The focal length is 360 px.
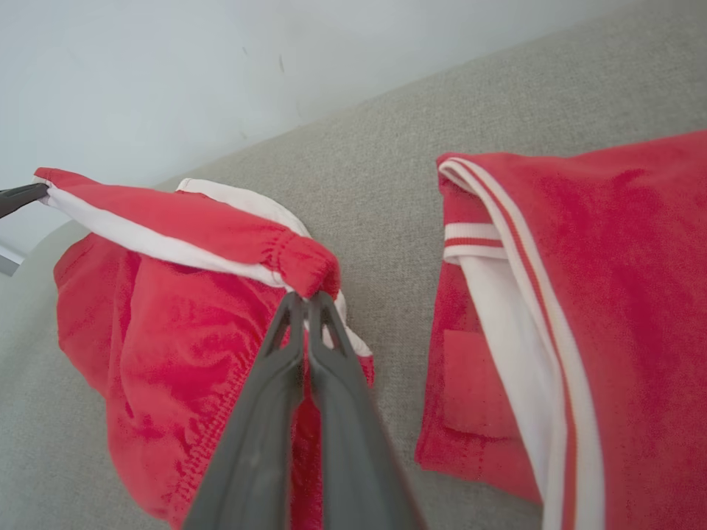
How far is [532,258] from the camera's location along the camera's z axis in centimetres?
11.6

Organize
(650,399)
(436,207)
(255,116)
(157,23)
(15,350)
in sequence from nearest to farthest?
(650,399) < (436,207) < (15,350) < (157,23) < (255,116)

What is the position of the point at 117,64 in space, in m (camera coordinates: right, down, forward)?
(-0.308, -0.264, 0.435)

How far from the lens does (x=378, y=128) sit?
24.8 cm

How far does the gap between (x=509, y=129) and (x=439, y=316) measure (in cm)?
11.4

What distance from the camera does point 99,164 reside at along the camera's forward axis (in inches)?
23.49

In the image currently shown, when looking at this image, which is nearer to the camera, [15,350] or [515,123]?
[515,123]

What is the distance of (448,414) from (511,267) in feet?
0.175

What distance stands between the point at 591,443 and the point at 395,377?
6.6 cm

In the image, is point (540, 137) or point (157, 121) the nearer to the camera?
point (540, 137)

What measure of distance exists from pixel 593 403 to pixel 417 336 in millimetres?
63

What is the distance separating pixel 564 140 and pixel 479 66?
0.338ft

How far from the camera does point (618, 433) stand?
0.099 metres

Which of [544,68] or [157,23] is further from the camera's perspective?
[157,23]

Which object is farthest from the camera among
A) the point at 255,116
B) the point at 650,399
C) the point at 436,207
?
the point at 255,116

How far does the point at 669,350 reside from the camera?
10.1 centimetres

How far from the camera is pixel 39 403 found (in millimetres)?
256

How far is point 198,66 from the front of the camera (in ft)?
1.413

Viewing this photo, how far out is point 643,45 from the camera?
19.3cm

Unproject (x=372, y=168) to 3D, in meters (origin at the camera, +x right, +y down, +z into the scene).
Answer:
(0.011, -0.059, 0.222)

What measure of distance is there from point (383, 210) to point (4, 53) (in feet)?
1.990

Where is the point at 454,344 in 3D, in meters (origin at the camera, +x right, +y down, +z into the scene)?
(0.035, 0.028, 0.129)

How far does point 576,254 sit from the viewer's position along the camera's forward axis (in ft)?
0.385
